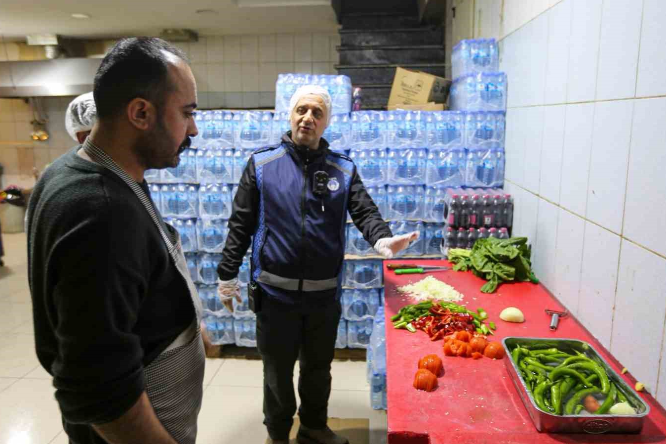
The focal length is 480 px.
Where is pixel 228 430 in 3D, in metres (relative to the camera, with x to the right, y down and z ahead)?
(-0.56, 1.13, 2.65)

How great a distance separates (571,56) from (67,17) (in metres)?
5.88

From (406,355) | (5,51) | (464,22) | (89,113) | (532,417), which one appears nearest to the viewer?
(532,417)

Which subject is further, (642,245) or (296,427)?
(296,427)

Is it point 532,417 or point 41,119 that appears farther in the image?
point 41,119

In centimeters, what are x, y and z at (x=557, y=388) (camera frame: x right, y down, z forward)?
(60, 44, 126)

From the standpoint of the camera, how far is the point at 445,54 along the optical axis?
16.2 feet

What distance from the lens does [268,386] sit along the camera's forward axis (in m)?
2.30

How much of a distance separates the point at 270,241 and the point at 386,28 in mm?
3602

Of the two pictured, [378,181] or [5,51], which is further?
[5,51]

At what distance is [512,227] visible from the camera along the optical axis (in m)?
2.81

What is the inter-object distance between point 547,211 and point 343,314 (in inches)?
67.4

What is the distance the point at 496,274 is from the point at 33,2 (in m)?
5.36

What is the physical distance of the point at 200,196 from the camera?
135 inches

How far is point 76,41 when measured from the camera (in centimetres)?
732

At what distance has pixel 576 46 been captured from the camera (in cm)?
183

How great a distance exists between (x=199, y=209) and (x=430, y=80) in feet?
6.42

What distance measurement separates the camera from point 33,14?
5.55m

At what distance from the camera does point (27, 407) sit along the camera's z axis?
2.90 metres

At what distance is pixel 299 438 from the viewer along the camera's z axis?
2.52 metres

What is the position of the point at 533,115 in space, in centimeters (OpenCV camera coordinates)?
(103, -54, 242)

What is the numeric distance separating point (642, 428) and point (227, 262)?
5.66 ft

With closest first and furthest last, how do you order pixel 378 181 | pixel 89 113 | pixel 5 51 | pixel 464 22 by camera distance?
pixel 89 113 < pixel 378 181 < pixel 464 22 < pixel 5 51
